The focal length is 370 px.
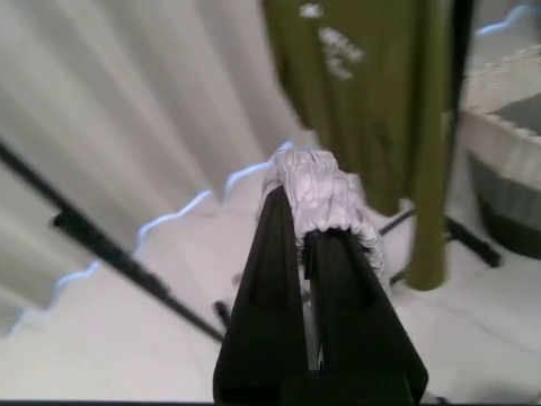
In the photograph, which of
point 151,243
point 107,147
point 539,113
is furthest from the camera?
point 151,243

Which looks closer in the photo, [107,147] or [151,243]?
[107,147]

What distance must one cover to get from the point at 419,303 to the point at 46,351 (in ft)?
4.147

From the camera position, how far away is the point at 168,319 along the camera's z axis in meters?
1.216

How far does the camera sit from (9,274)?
1.267 metres

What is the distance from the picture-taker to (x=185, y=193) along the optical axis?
4.698 ft

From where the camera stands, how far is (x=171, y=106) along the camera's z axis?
1169 mm

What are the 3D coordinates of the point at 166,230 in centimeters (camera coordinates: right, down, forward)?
(-41.6, 11.1, 145.7)

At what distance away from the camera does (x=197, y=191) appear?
144.9 centimetres

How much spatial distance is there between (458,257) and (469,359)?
0.914 feet

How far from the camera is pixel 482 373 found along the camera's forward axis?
87.7 centimetres

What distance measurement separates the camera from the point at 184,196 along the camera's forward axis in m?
1.440

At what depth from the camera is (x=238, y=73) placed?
3.946 feet

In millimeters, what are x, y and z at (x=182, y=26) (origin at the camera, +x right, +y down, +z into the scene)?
(-248, -494, 1021)

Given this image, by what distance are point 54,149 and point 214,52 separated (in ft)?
1.835

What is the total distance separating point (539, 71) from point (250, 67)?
78.8 centimetres

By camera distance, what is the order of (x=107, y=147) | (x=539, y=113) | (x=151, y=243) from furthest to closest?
(x=151, y=243), (x=107, y=147), (x=539, y=113)

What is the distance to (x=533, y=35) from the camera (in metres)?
1.508

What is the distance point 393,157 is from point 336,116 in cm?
12.4

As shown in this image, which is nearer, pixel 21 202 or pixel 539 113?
pixel 539 113

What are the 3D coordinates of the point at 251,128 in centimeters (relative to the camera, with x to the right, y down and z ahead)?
(-7.0, -27.9, 137.5)

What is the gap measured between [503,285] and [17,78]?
4.520ft

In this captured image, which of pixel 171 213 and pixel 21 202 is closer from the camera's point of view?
pixel 21 202
